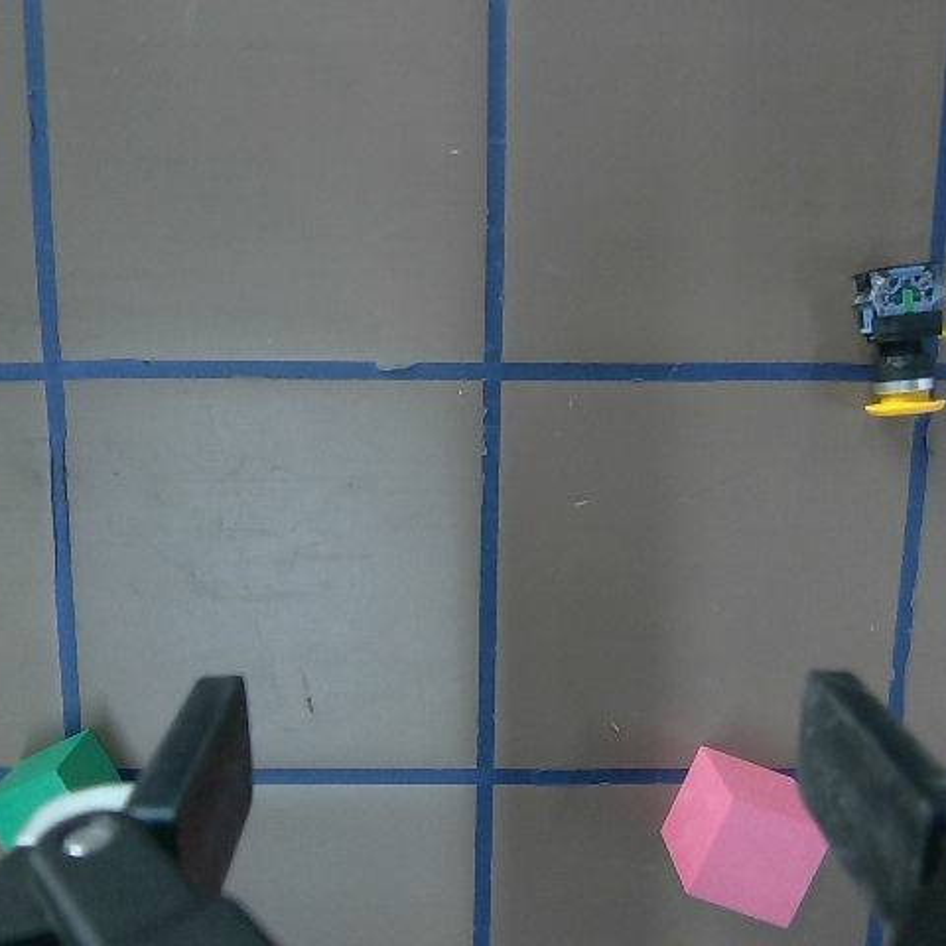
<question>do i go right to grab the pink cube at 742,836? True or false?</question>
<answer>True.</answer>
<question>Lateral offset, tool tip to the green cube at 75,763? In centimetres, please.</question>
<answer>22.6 centimetres left.</answer>
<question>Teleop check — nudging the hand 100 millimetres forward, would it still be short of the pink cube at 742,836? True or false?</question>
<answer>True.</answer>
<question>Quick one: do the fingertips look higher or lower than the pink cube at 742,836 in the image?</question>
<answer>Higher.</answer>
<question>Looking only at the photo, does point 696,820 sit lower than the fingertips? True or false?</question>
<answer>True.</answer>
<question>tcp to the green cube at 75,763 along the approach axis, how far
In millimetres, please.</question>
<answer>~305 millimetres.</answer>
